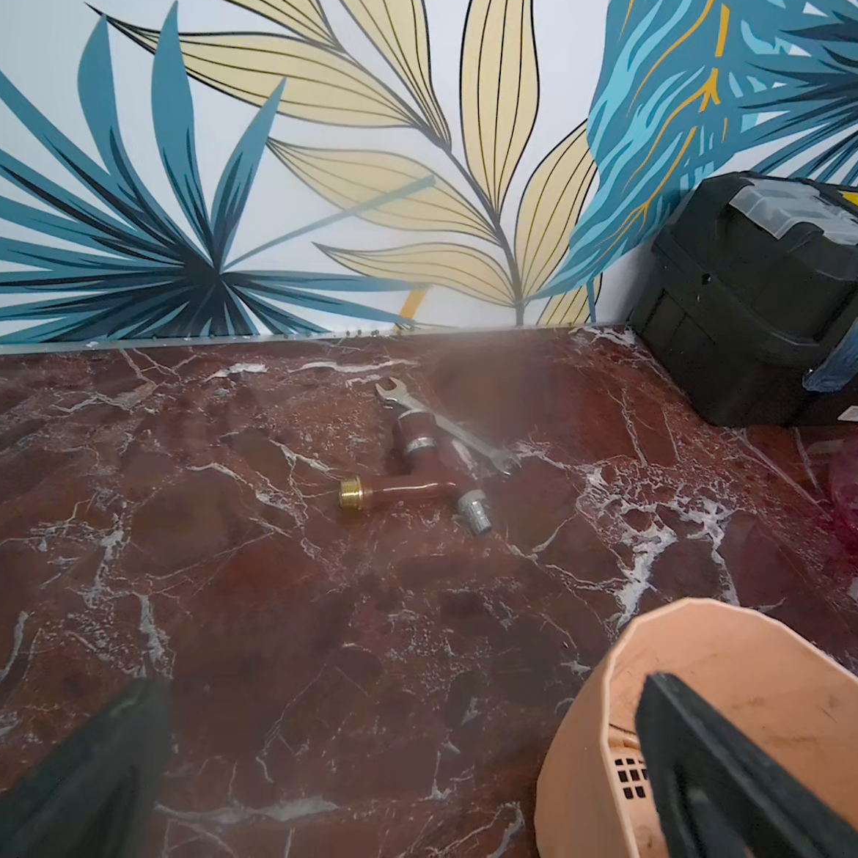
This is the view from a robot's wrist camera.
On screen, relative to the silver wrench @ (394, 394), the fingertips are lower.
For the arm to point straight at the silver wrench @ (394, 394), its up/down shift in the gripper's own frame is 10.5 cm down.
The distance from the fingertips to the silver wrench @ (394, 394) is 37.4 cm.
